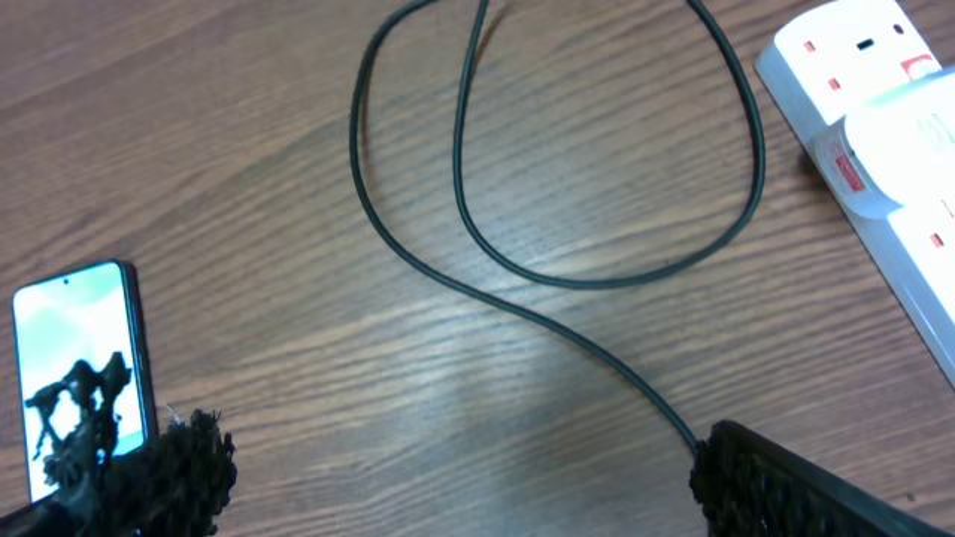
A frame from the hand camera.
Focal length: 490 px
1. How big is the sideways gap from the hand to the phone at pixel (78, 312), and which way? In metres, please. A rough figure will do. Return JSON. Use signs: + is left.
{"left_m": 0.23}
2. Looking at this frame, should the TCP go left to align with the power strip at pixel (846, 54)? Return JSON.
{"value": false}
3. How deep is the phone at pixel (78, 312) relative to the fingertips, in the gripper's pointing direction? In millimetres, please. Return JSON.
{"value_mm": 170}
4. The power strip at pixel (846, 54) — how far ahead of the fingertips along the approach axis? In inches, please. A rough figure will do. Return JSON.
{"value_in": 7}
